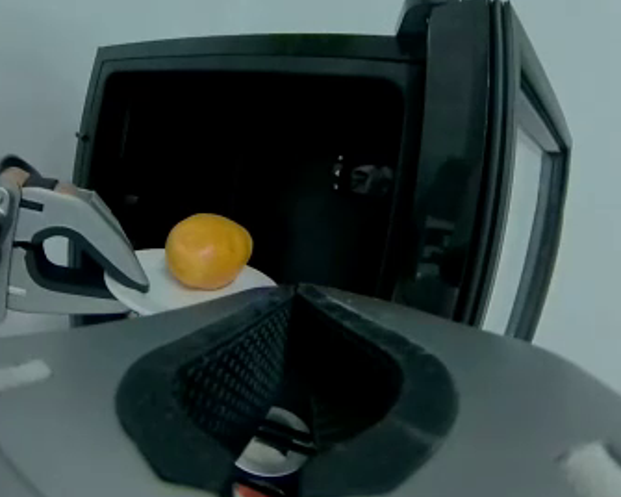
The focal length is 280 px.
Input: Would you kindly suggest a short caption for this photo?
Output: Gripper holding a plate by an open microwave
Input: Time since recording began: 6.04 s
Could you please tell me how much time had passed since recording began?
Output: 6.04 s
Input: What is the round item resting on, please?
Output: A white plate
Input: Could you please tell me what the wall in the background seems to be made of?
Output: It seems to be a smooth, painted surface, though the exact material isn't clear.
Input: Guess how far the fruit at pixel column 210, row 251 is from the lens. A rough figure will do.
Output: about 9 inches
